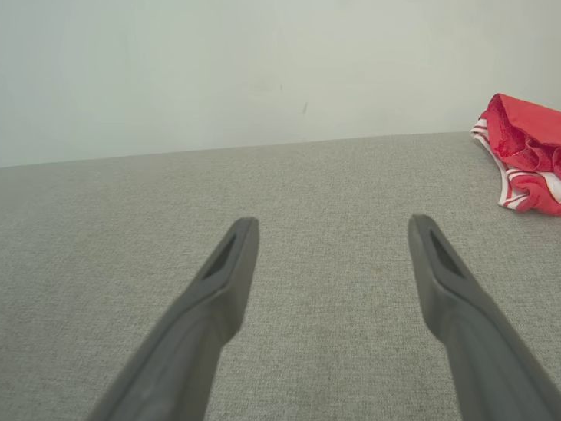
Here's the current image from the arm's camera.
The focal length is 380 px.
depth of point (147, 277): 27.7 centimeters
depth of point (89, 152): 74.9 centimeters
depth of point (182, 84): 64.1 centimeters
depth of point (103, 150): 73.9 centimeters
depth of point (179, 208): 35.1 centimeters
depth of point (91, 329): 25.1 centimeters
